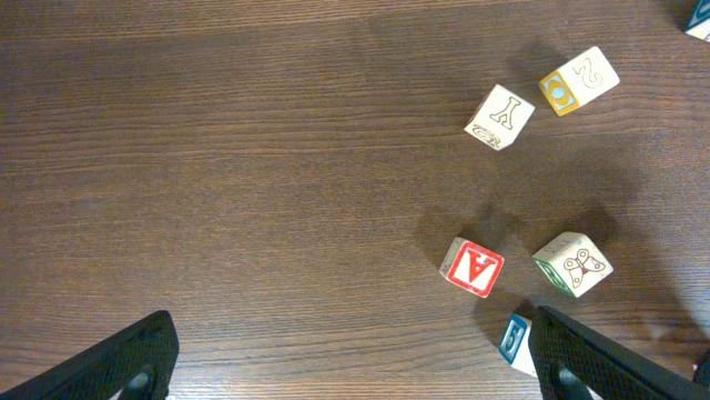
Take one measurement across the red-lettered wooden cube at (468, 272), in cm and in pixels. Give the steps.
Actual span ≈ 3.0 cm
Endpoints: (461, 288), (480, 246)
Span in the image = √((480 - 461)² + (288 - 246)²) = 46 px
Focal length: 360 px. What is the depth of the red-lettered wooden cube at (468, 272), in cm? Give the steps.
Distance from the camera = focal length · actual span / span in the image = 360 · 3.0 / 46 = 23.5 cm
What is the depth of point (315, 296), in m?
0.276
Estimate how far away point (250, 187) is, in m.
0.283
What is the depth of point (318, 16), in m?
0.285
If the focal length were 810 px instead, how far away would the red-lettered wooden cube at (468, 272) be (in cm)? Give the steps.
Distance from the camera = focal length · actual span / span in the image = 810 · 3.0 / 46 = 52.8 cm
